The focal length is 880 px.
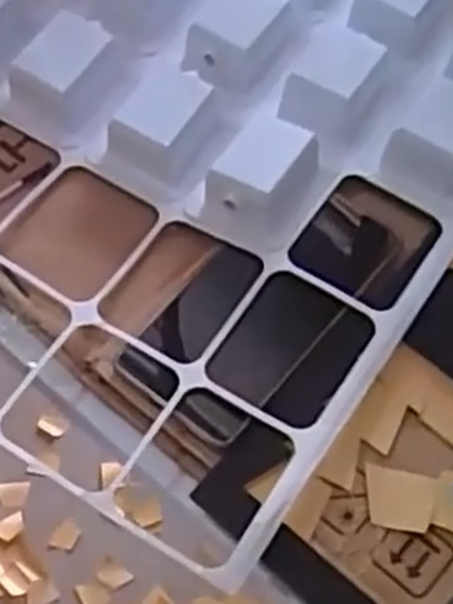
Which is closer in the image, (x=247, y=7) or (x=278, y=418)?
(x=278, y=418)

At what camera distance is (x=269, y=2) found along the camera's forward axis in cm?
55.3

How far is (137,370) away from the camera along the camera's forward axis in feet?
1.509

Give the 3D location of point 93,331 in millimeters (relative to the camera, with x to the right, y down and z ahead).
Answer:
(-71, 16, 472)

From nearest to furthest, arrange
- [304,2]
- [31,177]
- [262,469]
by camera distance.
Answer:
[262,469], [31,177], [304,2]

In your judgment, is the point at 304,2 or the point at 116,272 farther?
the point at 304,2

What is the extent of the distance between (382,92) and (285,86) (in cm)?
5.8

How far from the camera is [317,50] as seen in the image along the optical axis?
1.835ft

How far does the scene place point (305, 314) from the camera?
0.480m

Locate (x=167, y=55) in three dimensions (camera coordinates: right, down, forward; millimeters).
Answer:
(-36, -144, 552)

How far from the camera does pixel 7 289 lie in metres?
0.481

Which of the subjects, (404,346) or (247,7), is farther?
(247,7)

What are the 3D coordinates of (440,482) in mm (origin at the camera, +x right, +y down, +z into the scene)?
(109, 92, 445)

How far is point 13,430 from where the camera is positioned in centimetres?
109.8

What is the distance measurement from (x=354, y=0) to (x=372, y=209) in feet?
0.461

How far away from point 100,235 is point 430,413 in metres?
0.206

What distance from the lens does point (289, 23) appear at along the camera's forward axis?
56.0 cm

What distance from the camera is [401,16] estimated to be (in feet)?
1.824

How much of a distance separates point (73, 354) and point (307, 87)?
20.4 cm

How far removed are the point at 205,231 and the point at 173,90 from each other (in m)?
0.086

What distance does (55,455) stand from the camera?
1067 mm

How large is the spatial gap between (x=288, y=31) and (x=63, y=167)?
160 millimetres

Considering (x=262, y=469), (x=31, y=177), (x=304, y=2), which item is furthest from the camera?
(x=304, y=2)
